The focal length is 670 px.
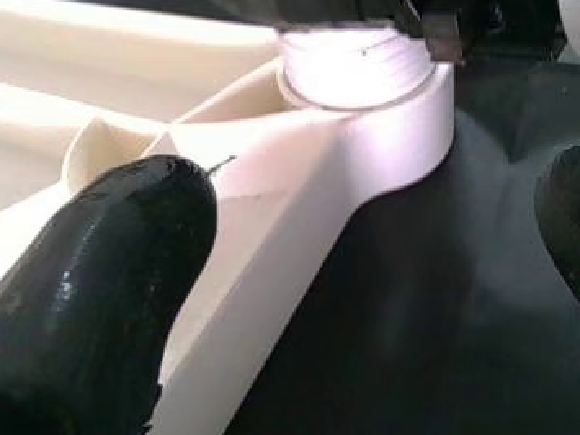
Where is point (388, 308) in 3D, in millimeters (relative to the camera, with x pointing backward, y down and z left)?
(-188, 25, -28)

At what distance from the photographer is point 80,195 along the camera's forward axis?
0.08 m

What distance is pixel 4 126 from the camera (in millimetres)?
253

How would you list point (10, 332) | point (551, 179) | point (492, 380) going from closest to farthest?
point (10, 332) → point (551, 179) → point (492, 380)

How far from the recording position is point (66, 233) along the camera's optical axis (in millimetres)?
72

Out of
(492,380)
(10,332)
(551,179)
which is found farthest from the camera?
(492,380)

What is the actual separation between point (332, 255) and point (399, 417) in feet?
0.18

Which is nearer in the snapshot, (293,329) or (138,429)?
(138,429)

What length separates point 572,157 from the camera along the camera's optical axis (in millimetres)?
92

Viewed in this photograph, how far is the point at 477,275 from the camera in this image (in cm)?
18.8

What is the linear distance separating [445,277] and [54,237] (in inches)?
5.43

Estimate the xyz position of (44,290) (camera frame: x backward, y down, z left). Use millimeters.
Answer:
(-65, 7, 23)

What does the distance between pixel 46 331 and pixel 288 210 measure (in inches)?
4.75

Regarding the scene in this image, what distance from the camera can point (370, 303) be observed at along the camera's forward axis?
0.19 m

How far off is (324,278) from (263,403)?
41 millimetres

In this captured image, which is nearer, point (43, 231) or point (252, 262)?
point (43, 231)

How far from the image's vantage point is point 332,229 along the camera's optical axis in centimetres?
20.1

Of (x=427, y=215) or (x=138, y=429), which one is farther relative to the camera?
(x=427, y=215)

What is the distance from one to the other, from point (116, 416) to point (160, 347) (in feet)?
0.04

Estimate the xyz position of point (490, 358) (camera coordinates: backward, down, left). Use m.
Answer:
(-0.170, 0.036, -0.051)

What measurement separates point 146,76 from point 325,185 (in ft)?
0.34

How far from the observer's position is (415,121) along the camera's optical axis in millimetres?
187

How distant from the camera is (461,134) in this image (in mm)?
227
